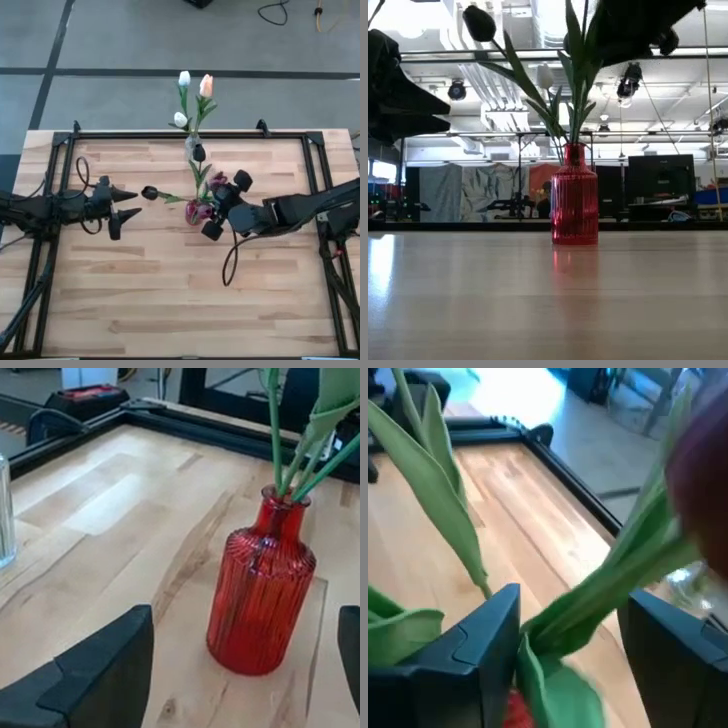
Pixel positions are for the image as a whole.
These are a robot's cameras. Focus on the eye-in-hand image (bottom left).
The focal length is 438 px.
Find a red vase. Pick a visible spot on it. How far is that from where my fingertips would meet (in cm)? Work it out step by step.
Where the fingertips would meet: at (249, 623), depth ~ 11.0 cm
Red vase: at (262, 592), depth ~ 26.6 cm
Ahead = object depth - fingertip depth = 26.6 - 11.0 = 15.6 cm
Right of the fingertips ~ 2.2 cm
Down from the fingertips ~ 0.8 cm
Distance = sqrt(ahead**2 + right**2 + down**2) = sqrt(15.6**2 + 2.2**2 + 0.8**2) = 15.8 cm
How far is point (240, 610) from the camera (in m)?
0.28
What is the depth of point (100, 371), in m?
3.06
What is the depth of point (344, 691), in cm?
30.7
